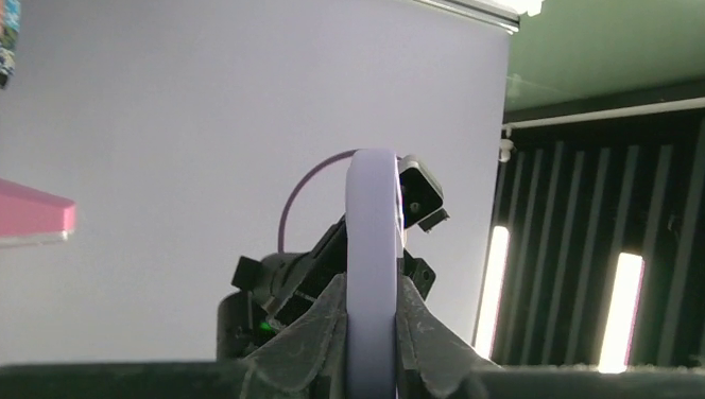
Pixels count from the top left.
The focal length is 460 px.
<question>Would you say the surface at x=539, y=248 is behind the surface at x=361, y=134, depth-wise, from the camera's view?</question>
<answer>Yep</answer>
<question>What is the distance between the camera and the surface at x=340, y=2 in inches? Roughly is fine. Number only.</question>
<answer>35</answer>
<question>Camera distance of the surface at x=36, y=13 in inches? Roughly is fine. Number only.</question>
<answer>30</answer>
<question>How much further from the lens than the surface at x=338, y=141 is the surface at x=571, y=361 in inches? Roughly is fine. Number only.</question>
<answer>50</answer>
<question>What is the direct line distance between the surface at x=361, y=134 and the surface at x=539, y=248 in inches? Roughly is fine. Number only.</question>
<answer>76</answer>
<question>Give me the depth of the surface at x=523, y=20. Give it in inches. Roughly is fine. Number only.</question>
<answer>41</answer>
